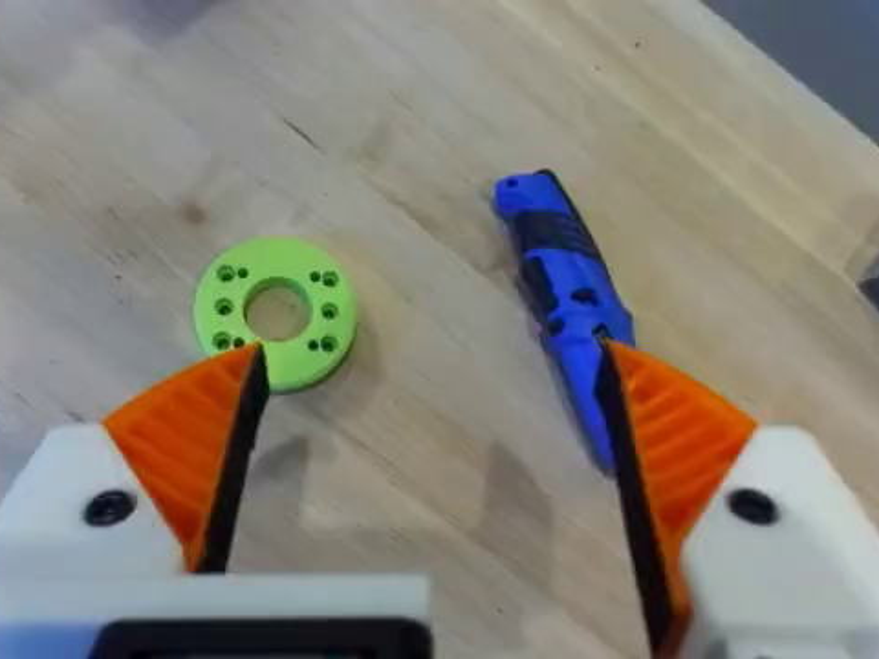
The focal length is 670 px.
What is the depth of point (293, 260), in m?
0.386
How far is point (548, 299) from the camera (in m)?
0.413
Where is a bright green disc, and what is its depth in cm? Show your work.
Pixel: (279, 313)
Edge pixels: (207, 269), (349, 350)
Apparent span = √((349 − 207)² + (350 − 269)²) = 163 px
Real span ≈ 9.1 cm
Distance = focal length × real span / apparent span = 670 × 9.1 / 163 = 37.4 cm
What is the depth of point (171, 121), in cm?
41.1
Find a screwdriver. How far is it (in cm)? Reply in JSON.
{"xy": [564, 291], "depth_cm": 40.6}
